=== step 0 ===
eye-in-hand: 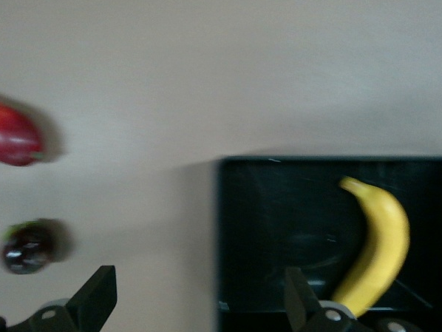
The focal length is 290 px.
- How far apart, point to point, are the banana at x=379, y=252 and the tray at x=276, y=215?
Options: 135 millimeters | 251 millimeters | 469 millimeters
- 135 millimeters
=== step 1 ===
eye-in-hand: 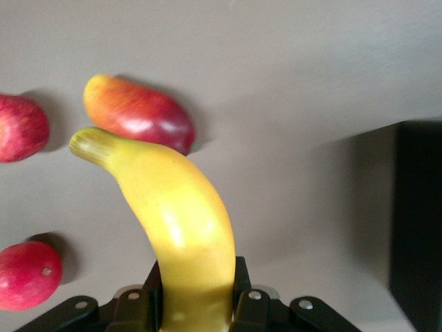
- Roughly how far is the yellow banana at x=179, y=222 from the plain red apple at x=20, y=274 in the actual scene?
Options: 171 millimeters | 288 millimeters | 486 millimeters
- 288 millimeters
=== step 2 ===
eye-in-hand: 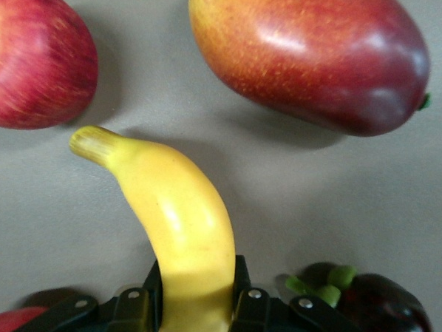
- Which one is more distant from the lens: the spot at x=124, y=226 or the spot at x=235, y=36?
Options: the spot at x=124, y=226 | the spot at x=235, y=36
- the spot at x=124, y=226
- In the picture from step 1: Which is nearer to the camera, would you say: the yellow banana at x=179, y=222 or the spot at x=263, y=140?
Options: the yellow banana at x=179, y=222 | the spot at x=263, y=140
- the yellow banana at x=179, y=222
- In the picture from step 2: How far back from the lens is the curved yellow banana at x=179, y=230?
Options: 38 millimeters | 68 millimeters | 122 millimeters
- 122 millimeters
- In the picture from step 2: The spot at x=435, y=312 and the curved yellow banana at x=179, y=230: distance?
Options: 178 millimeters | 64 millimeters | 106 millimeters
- 178 millimeters
